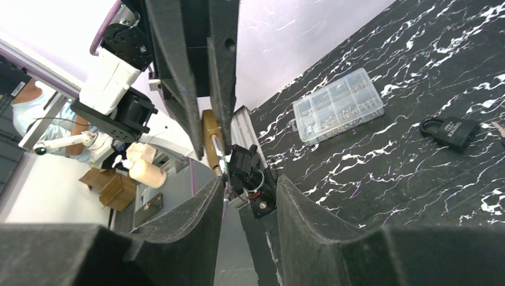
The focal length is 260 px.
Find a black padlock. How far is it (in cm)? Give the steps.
Position in the image: (455, 134)
Edge pixels: (441, 143), (454, 117)
Size in the image = √((454 - 441)² + (143 - 117)²) = 29 px
Physical size ≈ 5.3 cm
Depth = focal length × physical size / size in the image = 260 × 5.3 / 29 = 47.5 cm
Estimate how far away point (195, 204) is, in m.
0.098
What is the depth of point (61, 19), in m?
0.610
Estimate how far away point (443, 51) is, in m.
0.574
